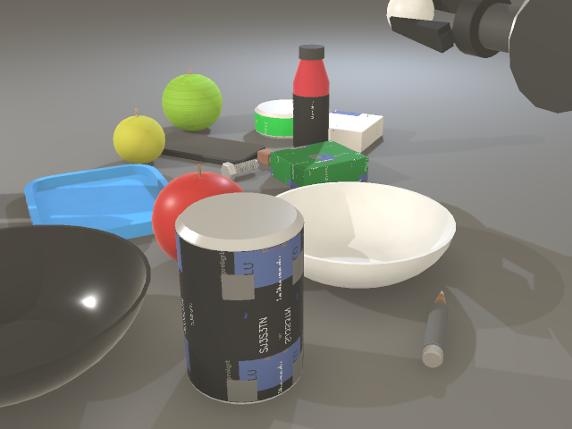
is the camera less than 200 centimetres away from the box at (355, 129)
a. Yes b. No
a
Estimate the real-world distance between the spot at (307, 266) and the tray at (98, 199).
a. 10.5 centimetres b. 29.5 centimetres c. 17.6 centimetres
b
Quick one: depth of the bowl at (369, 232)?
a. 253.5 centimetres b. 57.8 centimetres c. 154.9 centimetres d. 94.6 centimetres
b
